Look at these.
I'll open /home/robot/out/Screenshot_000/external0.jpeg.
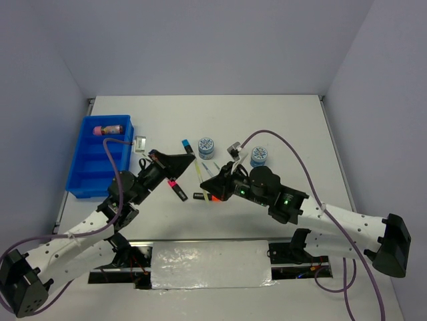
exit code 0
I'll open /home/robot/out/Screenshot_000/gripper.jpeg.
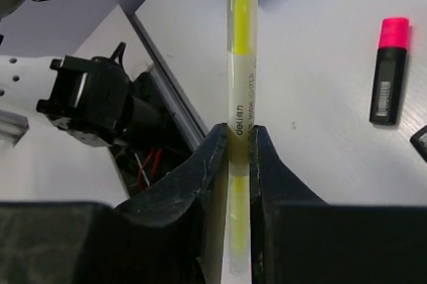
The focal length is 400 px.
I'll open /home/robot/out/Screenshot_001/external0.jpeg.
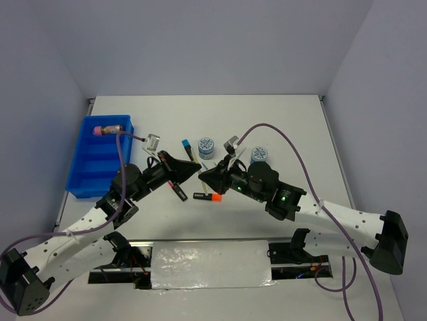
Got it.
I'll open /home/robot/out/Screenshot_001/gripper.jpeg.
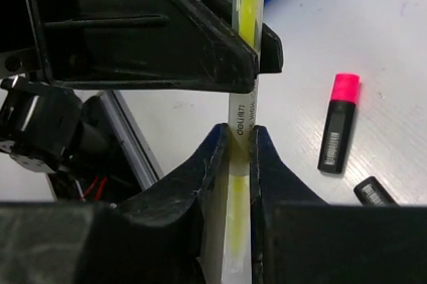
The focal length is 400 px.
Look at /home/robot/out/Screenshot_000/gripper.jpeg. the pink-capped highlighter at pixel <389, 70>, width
About 2.8 cm.

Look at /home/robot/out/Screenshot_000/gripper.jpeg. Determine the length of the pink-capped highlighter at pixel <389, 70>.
About 10.6 cm.

